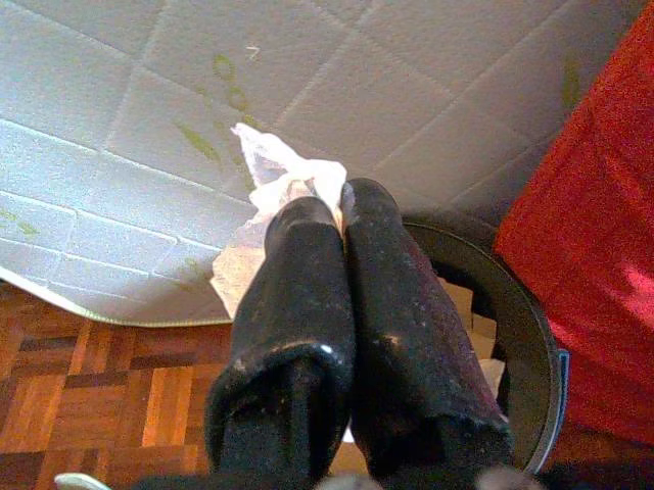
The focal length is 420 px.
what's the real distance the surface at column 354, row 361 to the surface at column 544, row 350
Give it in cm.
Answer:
Roughly 38.6 cm
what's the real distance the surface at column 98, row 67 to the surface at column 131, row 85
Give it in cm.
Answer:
Roughly 2.1 cm
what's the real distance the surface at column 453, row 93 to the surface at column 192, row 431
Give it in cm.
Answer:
Roughly 66.7 cm
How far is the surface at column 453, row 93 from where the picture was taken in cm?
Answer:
Roughly 30.1 cm
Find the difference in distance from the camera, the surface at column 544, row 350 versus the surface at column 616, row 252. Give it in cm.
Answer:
Roughly 10.7 cm
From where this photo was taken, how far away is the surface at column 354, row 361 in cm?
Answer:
Roughly 5.7 cm
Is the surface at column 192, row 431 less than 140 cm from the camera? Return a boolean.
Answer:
True
